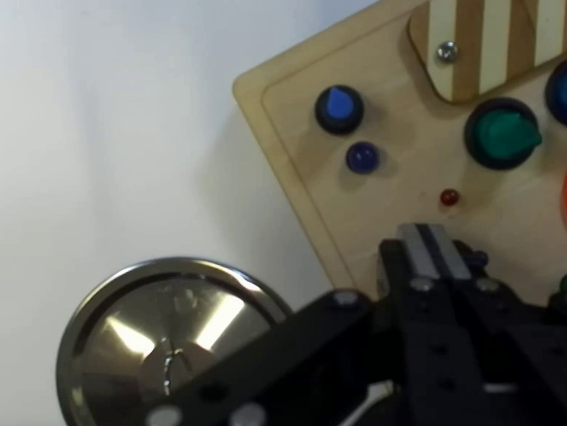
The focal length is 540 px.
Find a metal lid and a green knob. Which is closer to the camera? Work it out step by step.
Metal lid: at (179, 309), depth ≈ 20.8 cm
Green knob: at (507, 135), depth ≈ 15.5 cm
Comparison: 15.5 < 20.8
Answer: green knob
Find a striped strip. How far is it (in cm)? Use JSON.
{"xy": [442, 22], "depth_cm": 15.7}
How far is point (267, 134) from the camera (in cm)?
16.8
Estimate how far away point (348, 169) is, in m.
0.166
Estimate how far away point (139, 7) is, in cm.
19.6
